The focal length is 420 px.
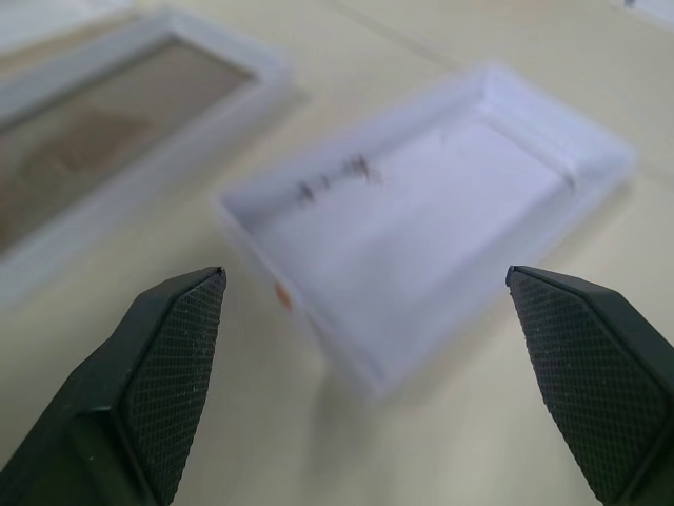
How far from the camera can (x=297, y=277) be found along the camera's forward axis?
0.171 metres

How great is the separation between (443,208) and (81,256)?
162mm

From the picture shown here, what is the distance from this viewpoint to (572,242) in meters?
0.196

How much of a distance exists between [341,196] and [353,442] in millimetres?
110

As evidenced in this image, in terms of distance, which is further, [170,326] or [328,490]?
[328,490]

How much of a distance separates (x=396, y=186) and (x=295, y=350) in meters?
0.101

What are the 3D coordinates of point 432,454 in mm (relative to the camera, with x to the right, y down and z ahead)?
(33, 66, 136)

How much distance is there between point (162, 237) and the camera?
177 millimetres

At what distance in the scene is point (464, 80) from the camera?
0.260 metres

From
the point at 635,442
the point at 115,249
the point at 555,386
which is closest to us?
the point at 635,442

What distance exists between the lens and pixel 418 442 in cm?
13.8

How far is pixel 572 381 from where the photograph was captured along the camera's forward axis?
2.98 inches

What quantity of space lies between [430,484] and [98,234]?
15.9cm

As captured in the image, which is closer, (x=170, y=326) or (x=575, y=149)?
(x=170, y=326)

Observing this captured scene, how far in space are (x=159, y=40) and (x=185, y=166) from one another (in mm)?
119

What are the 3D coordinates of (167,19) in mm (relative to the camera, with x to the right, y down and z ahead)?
(-109, -155, 273)

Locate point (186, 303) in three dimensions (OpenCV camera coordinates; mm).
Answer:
(-27, 9, 78)

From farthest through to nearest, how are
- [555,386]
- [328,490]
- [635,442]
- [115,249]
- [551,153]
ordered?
[551,153] > [115,249] > [328,490] > [555,386] > [635,442]

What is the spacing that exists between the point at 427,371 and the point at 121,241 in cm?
13.4

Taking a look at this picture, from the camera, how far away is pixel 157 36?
10.38 inches

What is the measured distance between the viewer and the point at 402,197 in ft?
0.672

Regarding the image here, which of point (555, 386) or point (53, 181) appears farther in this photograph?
point (53, 181)

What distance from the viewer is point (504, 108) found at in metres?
0.252
